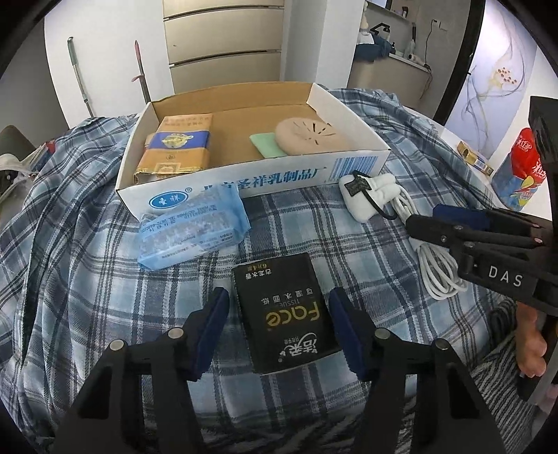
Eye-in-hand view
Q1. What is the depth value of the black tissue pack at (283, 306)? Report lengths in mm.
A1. Approx. 109 millimeters

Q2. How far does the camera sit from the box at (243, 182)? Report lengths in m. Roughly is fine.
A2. Approx. 0.16 meters

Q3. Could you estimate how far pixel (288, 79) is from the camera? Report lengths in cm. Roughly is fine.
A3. Approx. 126 centimeters

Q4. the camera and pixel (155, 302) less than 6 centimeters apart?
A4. No

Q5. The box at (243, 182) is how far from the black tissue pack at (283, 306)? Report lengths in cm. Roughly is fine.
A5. Approx. 9 centimeters

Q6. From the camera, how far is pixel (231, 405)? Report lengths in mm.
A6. Approx. 91 millimeters

